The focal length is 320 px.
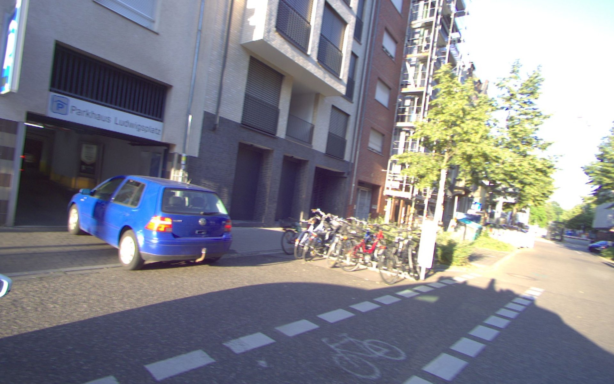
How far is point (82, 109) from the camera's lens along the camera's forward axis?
7.12 metres

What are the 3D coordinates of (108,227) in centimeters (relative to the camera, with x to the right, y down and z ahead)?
(-342, 43, 540)

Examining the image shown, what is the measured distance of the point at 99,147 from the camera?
1216cm

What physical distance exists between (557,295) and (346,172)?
33.6ft

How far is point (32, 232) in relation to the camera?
6.22 meters

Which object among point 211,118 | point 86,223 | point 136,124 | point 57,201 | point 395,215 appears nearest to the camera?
point 86,223

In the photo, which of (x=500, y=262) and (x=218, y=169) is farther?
(x=500, y=262)

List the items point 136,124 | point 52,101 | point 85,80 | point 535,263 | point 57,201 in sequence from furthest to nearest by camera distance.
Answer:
1. point 535,263
2. point 57,201
3. point 136,124
4. point 85,80
5. point 52,101

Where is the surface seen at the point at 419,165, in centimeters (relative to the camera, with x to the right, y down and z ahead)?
(405, -123, 1147)

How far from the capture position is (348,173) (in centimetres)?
1645

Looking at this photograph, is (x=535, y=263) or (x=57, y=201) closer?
(x=57, y=201)

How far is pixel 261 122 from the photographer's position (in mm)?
11389

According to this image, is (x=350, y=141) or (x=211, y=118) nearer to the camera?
(x=211, y=118)

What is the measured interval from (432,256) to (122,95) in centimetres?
928

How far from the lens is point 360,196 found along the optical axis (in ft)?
62.9

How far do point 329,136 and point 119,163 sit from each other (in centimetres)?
872

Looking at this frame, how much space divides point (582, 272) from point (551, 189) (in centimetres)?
2118

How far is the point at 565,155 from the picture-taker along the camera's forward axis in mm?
16287

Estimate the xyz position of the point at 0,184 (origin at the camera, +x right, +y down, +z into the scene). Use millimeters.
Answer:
(-5903, -303, 6050)

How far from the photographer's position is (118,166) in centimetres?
1151

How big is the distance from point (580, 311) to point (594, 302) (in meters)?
1.66

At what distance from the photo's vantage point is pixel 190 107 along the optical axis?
8801 millimetres

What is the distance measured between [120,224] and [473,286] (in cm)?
734
